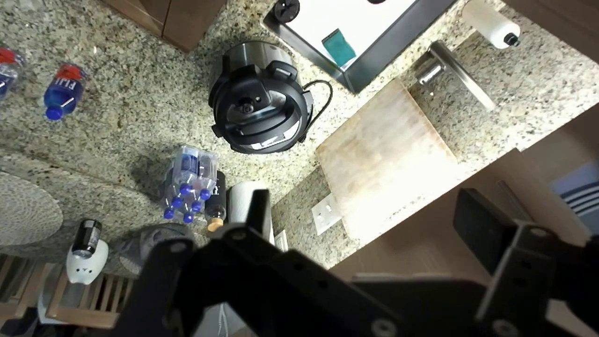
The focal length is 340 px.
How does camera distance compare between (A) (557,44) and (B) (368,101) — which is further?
(B) (368,101)

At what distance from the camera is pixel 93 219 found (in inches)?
45.58

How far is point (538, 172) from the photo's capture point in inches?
18.67

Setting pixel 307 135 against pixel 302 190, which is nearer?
pixel 307 135

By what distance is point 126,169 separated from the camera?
45.97 inches

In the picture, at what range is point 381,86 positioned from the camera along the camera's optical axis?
1.102 m

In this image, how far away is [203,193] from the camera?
1091 millimetres

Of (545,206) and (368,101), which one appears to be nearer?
(545,206)

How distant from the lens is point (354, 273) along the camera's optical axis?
0.634m

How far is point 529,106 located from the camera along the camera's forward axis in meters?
0.814

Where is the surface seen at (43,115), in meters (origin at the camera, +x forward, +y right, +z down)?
(0.972, -0.731, -0.153)

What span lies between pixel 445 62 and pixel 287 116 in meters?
0.365

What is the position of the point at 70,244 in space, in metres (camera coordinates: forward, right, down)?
(1.229, -0.827, 0.270)

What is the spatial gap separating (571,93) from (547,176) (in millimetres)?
430

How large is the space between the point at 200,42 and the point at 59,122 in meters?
0.489

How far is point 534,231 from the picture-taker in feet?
0.396

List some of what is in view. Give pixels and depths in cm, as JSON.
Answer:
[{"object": "faucet", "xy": [461, 77], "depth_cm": 72.7}, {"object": "cutting board", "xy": [383, 155], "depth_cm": 102.2}, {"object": "pressure cooker", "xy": [258, 103], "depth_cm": 76.5}]

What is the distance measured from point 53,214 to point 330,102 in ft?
3.152
